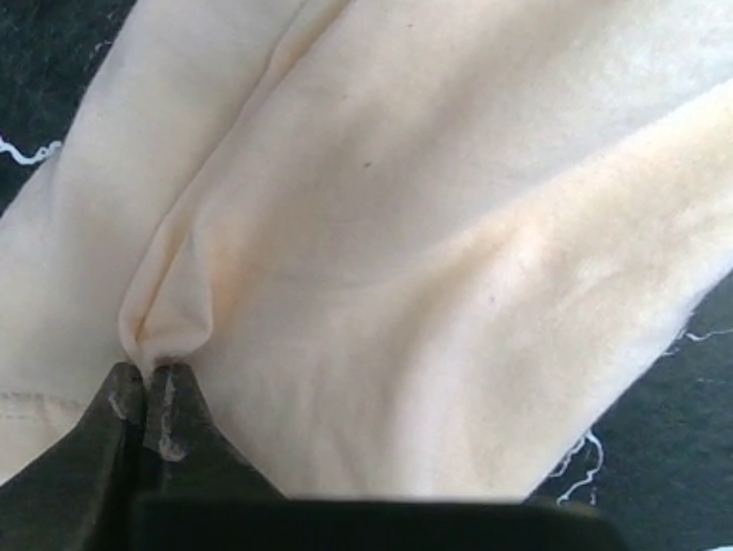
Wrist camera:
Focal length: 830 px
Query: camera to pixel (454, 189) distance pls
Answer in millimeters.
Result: 132 mm
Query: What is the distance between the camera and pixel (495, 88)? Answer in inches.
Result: 5.0 in
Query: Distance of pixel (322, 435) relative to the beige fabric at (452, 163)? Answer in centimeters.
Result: 5.1 cm
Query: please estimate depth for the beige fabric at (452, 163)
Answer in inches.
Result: 5.1 in
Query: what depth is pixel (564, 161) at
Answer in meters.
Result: 0.131 m
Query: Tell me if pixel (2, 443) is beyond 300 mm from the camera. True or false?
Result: false
